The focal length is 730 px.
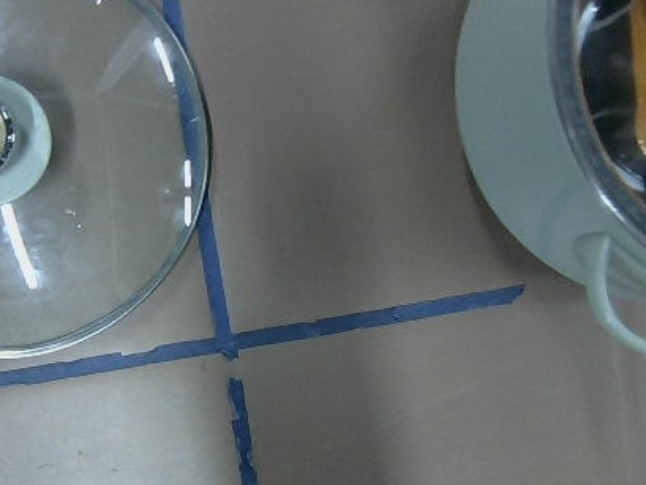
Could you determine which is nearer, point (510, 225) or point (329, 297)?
point (510, 225)

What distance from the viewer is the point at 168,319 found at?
425 mm

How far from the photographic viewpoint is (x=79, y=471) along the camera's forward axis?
41.6 cm

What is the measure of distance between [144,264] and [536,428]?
0.260 m

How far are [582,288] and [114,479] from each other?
30.6 centimetres

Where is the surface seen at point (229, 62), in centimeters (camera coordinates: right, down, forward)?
(-5.5, -10.5, 43.2)

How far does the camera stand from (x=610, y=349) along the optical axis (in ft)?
1.526

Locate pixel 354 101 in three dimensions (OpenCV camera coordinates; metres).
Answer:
(0.018, -0.083, 0.442)

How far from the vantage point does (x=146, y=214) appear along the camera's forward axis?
42.3cm

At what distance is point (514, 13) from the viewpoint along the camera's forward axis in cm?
33.7

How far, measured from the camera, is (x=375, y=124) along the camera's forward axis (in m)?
0.443

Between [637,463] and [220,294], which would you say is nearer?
[220,294]

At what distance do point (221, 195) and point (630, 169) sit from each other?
22.8 centimetres

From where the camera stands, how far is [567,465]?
461 millimetres

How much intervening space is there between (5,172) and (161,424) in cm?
16.9

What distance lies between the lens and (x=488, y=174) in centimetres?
38.8

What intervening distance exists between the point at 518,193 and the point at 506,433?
0.165 m

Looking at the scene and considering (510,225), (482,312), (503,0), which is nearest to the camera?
(503,0)

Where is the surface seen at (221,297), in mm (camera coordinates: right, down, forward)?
(-60, 33, 430)

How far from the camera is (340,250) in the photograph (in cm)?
44.0

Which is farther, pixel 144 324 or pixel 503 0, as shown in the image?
pixel 144 324

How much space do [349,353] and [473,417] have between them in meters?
0.087

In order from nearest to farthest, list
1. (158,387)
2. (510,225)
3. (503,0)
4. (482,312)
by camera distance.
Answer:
(503,0), (510,225), (158,387), (482,312)
